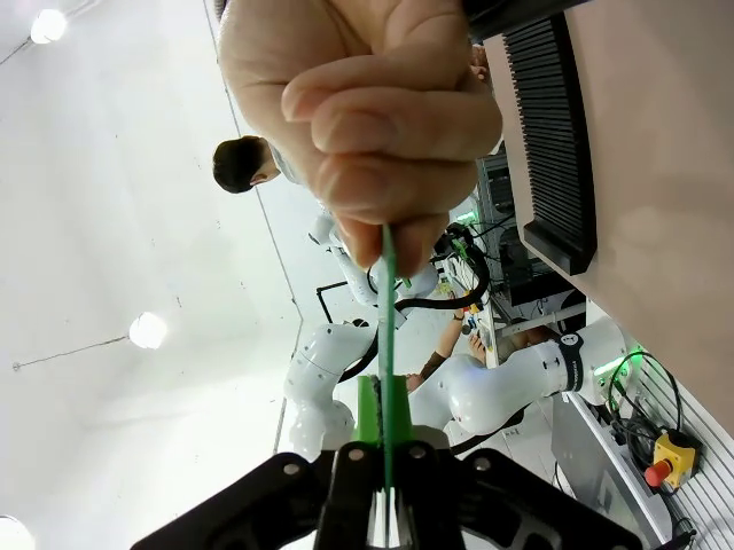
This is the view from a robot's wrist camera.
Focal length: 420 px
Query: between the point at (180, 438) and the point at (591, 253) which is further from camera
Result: the point at (180, 438)
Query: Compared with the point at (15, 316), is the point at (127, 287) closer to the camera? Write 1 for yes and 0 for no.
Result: 0
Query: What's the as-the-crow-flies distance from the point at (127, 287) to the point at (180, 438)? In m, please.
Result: around 2.31 m
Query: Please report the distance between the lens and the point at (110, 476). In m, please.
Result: around 3.26 m
